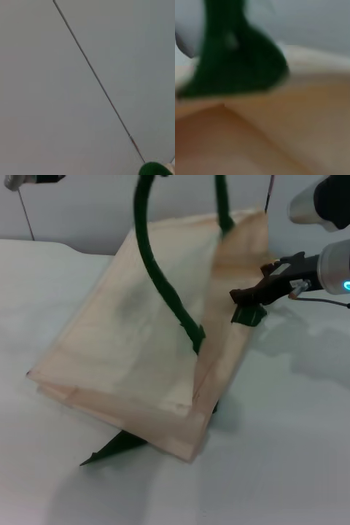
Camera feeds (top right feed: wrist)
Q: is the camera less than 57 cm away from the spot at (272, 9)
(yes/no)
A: yes
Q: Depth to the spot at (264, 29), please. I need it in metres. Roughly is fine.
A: 0.35
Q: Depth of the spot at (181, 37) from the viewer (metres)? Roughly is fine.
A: 0.45
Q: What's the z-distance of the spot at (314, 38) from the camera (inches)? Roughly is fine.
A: 12
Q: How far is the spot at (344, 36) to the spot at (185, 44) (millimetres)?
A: 218
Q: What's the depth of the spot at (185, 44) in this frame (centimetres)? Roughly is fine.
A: 45
